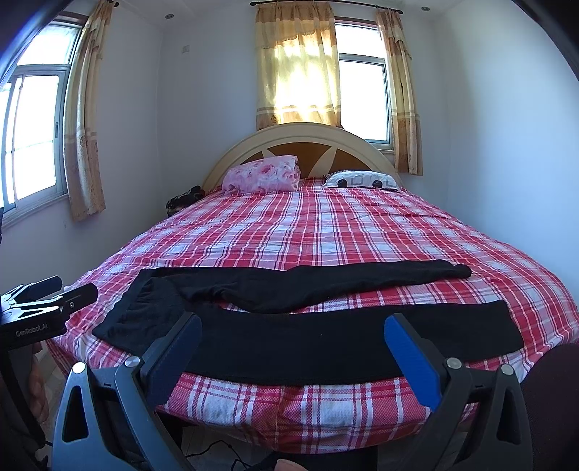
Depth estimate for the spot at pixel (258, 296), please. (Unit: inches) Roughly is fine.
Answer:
15 in from the camera.
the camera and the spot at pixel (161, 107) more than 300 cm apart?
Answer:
no
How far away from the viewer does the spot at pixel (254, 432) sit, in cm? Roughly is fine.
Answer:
20 cm, roughly.
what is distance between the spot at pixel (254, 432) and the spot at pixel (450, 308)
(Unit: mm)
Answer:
Somewhere around 363 mm.
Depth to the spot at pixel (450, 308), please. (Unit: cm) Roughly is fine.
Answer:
Maybe 31 cm.
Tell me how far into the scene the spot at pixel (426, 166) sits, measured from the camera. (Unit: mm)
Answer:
Approximately 1790 mm.
